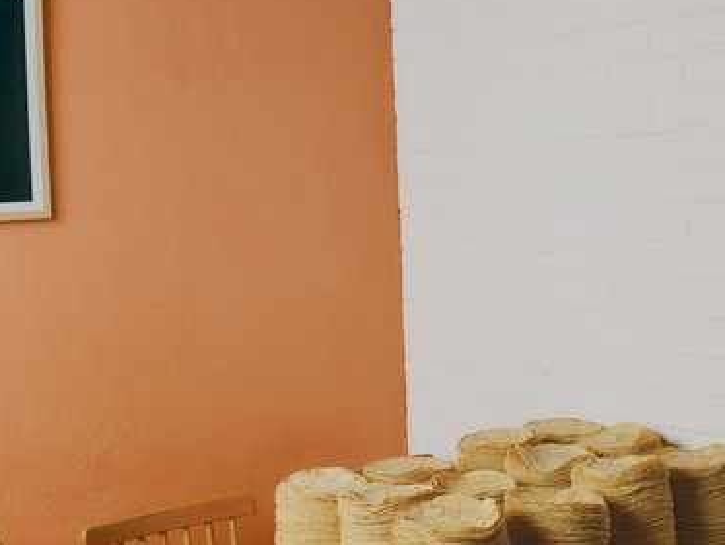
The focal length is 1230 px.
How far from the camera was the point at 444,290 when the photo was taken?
3.83m

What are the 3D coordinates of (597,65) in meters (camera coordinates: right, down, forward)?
(0.63, -0.55, 3.26)

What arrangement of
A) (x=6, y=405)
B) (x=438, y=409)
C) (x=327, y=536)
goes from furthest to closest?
1. (x=438, y=409)
2. (x=6, y=405)
3. (x=327, y=536)

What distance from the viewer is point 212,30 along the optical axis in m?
3.56

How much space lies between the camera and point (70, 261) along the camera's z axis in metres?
3.35

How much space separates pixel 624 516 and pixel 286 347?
1.38 meters

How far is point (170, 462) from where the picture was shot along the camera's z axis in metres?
3.52

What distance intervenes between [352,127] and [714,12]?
1279 millimetres

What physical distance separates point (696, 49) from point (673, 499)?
1.10 meters

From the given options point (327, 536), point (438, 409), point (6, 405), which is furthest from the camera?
point (438, 409)

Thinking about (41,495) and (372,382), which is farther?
(372,382)

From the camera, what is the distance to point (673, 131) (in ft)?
10.1

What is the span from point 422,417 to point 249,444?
1.94 feet

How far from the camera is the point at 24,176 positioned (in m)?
3.26

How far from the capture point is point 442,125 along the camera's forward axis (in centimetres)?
378

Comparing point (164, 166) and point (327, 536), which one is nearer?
point (327, 536)

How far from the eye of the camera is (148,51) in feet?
11.3

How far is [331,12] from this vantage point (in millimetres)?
3806

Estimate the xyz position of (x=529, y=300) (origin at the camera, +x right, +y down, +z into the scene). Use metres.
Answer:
(0.48, 0.08, 3.51)

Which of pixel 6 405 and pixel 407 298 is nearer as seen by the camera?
pixel 6 405

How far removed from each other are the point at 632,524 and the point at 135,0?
6.32 feet

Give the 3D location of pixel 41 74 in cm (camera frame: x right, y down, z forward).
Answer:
(-82, -51, 327)

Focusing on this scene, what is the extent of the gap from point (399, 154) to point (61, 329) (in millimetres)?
1221
